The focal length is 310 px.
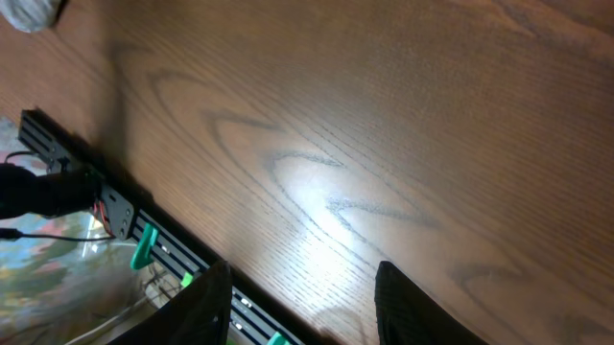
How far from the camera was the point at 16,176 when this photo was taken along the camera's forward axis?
0.39 meters

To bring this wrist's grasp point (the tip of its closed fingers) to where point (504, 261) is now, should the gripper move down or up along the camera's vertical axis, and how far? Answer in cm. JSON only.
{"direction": "down", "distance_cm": 4.9}

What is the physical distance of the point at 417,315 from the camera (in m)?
0.06

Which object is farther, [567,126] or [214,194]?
[214,194]

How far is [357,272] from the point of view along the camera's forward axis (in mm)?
349

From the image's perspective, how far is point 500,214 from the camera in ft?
0.93

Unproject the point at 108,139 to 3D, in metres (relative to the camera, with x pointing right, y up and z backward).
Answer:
(-0.303, 0.049, -0.480)

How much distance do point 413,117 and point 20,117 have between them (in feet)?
2.24

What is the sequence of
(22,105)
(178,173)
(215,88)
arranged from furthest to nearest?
(22,105)
(178,173)
(215,88)

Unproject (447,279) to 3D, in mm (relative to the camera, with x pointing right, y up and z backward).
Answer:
(144, -109, -310)

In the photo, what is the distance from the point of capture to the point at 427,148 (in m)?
0.30

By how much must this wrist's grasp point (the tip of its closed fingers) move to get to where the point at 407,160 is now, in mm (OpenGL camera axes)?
(102, 45, -213)

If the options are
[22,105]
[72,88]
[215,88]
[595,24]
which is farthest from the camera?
[22,105]

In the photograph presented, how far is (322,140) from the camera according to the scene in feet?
1.11

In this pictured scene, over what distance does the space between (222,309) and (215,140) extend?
337 millimetres

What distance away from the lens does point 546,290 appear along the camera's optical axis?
0.910 ft

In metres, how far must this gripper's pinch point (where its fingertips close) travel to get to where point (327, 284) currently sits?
0.29

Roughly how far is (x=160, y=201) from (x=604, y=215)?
50.0 cm

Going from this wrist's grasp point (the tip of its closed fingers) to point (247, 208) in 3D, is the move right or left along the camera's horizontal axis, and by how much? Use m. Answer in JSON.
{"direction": "left", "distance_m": 0.072}

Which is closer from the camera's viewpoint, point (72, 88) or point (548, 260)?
point (548, 260)

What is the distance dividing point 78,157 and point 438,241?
52.7 centimetres

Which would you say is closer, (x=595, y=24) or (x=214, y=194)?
(x=595, y=24)

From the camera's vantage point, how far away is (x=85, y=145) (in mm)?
504

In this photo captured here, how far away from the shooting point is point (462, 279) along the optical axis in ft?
1.00

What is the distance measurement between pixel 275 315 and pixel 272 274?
5.1 cm

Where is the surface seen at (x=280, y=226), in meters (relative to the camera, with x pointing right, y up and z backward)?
(-0.029, -0.068, -0.379)

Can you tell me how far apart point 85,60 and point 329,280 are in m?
0.48
